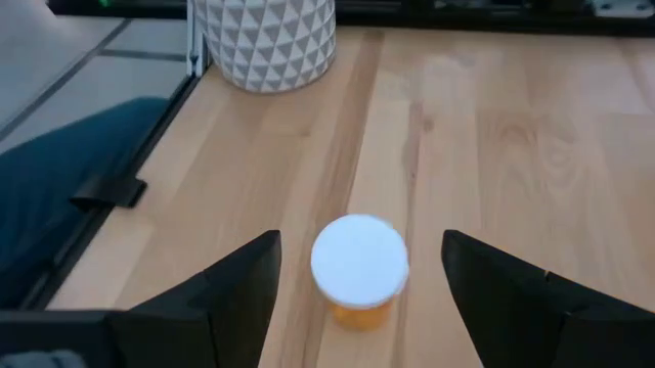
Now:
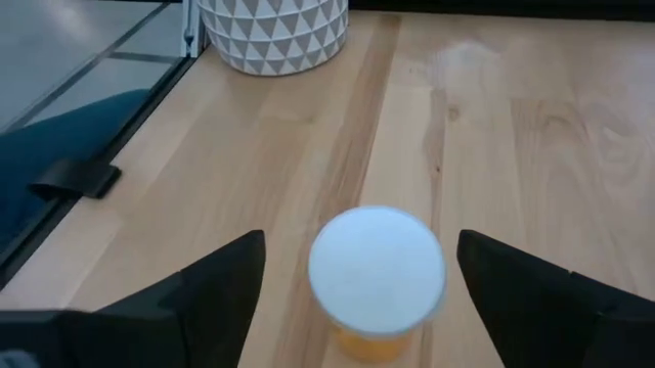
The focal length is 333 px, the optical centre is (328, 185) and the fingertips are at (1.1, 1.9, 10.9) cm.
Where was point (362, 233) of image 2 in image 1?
[349, 237]
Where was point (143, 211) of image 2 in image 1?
[170, 217]
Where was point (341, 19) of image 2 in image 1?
[330, 42]
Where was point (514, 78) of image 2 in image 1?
[480, 91]
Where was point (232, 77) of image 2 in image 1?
[235, 95]
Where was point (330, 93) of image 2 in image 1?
[322, 108]
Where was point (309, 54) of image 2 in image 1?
[303, 74]
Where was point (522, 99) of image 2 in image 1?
[486, 111]
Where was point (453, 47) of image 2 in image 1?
[429, 62]
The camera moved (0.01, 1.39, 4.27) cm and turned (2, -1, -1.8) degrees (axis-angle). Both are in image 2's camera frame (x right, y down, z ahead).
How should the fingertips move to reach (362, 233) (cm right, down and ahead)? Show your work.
In image 1: (349, 237)
Lens distortion: small
Corrected for the turn = (349, 237) rotated by (-2, 1, 1.8) degrees = (353, 250)
Shift in y = 250 - 233 = 17 px
Pixels from centre = 250 - 185 = 65 px
Depth = (focal length · move down - pixels from centre · move ahead) / shift = (333 · 1.39 - 65 · 4.27) / 17 = (462.87 - 277.55) / 17 = 185.32 / 17 = 10.9 cm
Right of the camera = (x - centre x) · depth / focal length = (362 - 328) · 10.9 / 333 = 1.1 cm
Down from the camera = (y - centre y) · depth / focal length = (233 - 185) · 10.9 / 333 = 1.6 cm
Offset = (right, down, depth) - fingertips = (1.1, 1.6, 10.9) - (1.1, 1.9, 10.9) = (0.0, -0.3, 0.0) cm
If I closed now, would that point be between the fingertips? yes
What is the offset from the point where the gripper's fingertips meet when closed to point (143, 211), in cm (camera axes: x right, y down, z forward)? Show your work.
In image 1: (170, 217)
Lens distortion: small
Corrected for the turn = (170, 217) rotated by (-2, 1, 1.8) degrees = (175, 224)
Shift in x = 175 - 143 = 32 px
Pixels from centre = 175 - 328 = -153 px
Depth = (focal length · move right - pixels from centre · move ahead) / shift = (333 · 0.01 - (-153) · 4.27) / 32 = (3.33 - (-653.31)) / 32 = 656.64 / 32 = 20.5 cm
Right of the camera = (x - centre x) · depth / focal length = (143 - 328) · 20.5 / 333 = -11.4 cm
Down from the camera = (y - centre y) · depth / focal length = (211 - 185) · 20.5 / 333 = 1.6 cm
Offset = (right, down, depth) - fingertips = (-11.4, 1.6, 20.5) - (1.1, 1.9, 10.9) = (-12.5, -0.3, 9.6) cm
If I closed now, would that point be between the fingertips? no
